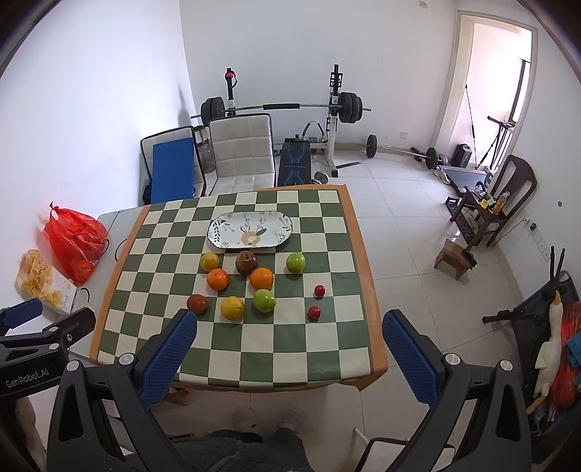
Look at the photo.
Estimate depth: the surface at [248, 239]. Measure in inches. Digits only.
28.2

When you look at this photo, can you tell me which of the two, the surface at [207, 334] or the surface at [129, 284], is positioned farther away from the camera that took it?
surface at [129, 284]

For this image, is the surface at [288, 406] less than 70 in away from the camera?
Yep

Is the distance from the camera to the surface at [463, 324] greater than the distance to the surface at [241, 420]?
Yep

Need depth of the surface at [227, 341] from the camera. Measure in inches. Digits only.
20.5

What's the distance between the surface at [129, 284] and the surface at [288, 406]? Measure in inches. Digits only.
37.7

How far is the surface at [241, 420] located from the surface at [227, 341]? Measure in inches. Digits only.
28.3

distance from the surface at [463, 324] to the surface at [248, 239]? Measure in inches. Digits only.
61.9

